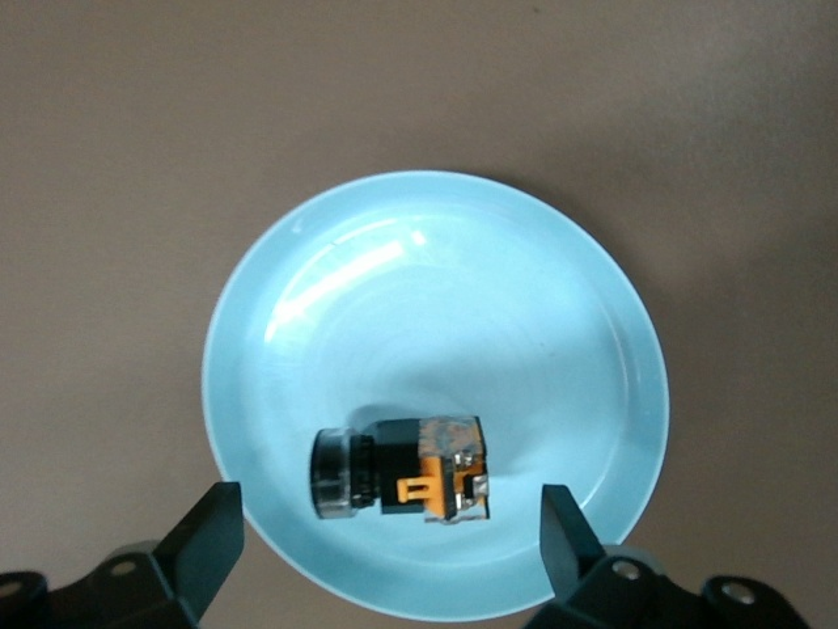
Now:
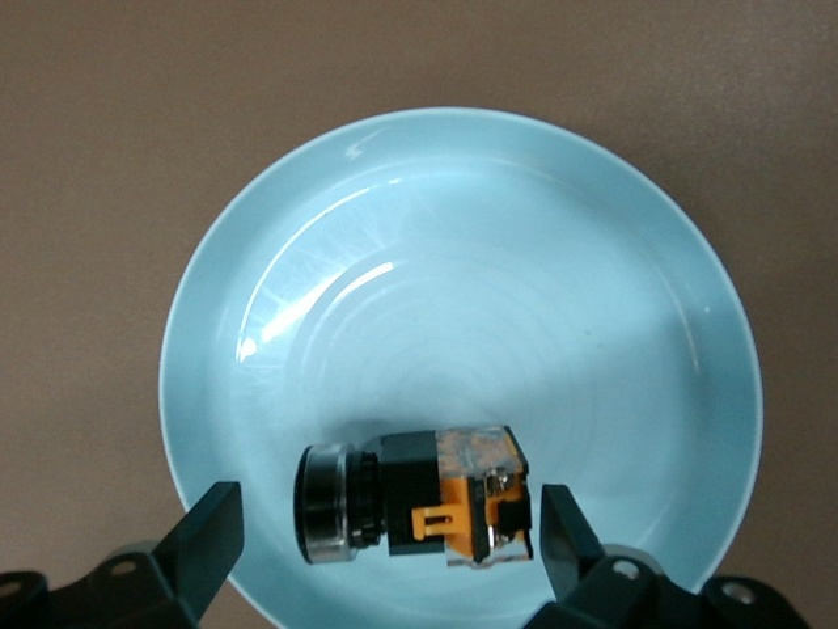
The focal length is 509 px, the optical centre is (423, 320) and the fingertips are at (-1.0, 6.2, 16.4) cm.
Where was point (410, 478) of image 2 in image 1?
[397, 456]
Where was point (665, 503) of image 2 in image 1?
[601, 475]
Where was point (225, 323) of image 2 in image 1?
[254, 330]
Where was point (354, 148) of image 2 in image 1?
[359, 197]
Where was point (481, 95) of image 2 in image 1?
[460, 151]
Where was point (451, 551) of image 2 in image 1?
[427, 511]
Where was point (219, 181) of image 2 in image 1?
[248, 213]
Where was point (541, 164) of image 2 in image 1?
[504, 212]
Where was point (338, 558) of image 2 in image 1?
[342, 515]
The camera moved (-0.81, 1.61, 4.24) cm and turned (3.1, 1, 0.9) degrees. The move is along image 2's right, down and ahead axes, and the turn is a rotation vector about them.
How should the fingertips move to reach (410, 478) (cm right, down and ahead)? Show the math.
In image 1: (397, 456)
Lens distortion: small
Without the rotation = (397, 456) rotated by (-3.1, -1, -0.9) degrees = (390, 487)
Parallax in x = 390 − 410 = -20 px
Pixels from centre = 390 − 423 = -33 px
Depth = (focal length × move right − pixels from centre × move ahead) ÷ parallax = (509 × (-0.81) − (-33) × 4.24) ÷ (-20) = (-412.29 − (-139.92)) ÷ (-20) = -272.37 ÷ (-20) = 13.6 cm
Right of the camera = (x − centre x) × depth ÷ focal length = (410 − 423) × 13.6 ÷ 509 = -0.3 cm
Down from the camera = (y − centre y) × depth ÷ focal length = (478 − 320) × 13.6 ÷ 509 = 4.2 cm
Offset = (right, down, depth) − fingertips = (-0.3, 4.2, 13.6) − (-1.0, 6.2, 16.4) = (0.7, -2.0, -2.8) cm
Between the fingers? no
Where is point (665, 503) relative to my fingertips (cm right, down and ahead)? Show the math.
In image 1: (601, 475)
Lens distortion: small
Without the rotation = (601, 475) rotated by (-3.1, -1, -0.9) degrees = (597, 502)
Parallax in x = 597 − 665 = -68 px
Pixels from centre = 597 − 423 = 174 px
Depth = (focal length × move right − pixels from centre × move ahead) ÷ parallax = (509 × (-0.81) − 174 × 4.24) ÷ (-68) = (-412.29 − 737.76) ÷ (-68) = -1150.05 ÷ (-68) = 16.9 cm
Right of the camera = (x − centre x) × depth ÷ focal length = (665 − 423) × 16.9 ÷ 509 = 8.0 cm
Down from the camera = (y − centre y) × depth ÷ focal length = (503 − 320) × 16.9 ÷ 509 = 6.1 cm
Offset = (right, down, depth) − fingertips = (8.0, 6.1, 16.9) − (-1.0, 6.2, 16.4) = (9.0, -0.1, 0.5) cm
Between the fingers? no
